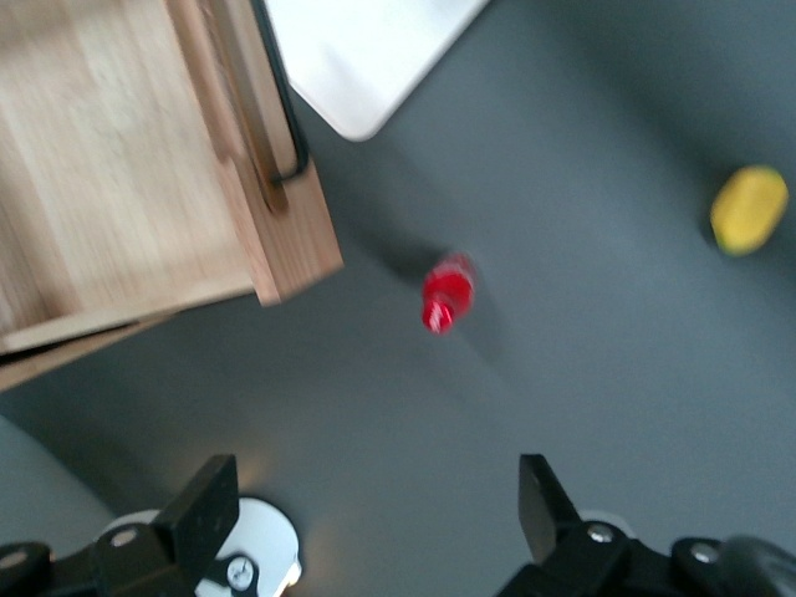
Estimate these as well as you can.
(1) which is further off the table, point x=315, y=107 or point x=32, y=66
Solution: Point x=32, y=66.
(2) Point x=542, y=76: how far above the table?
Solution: 0 millimeters.
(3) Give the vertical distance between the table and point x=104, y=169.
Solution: 212 millimeters.
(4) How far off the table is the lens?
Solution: 590 millimeters.
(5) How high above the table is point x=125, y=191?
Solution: 212 millimeters.
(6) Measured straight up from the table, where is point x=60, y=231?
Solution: 214 millimeters.
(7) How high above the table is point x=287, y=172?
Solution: 259 millimeters.
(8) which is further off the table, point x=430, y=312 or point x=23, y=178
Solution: Point x=23, y=178.
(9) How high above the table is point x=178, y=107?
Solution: 212 millimeters.
